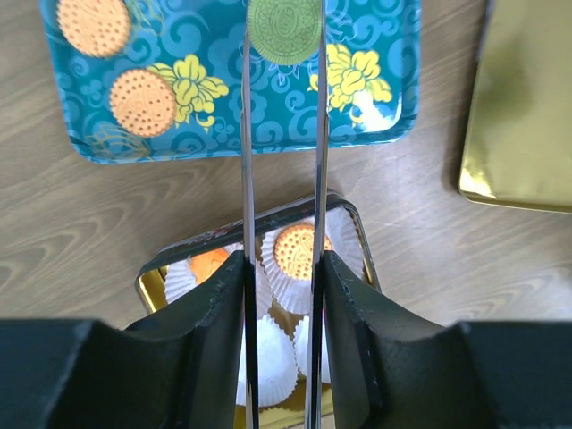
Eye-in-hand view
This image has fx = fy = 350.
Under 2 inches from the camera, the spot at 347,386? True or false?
false

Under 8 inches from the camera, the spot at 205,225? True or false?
false

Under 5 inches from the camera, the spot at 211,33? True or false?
false

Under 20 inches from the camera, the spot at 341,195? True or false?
true

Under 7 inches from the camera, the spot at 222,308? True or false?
true

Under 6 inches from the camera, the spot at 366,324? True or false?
true

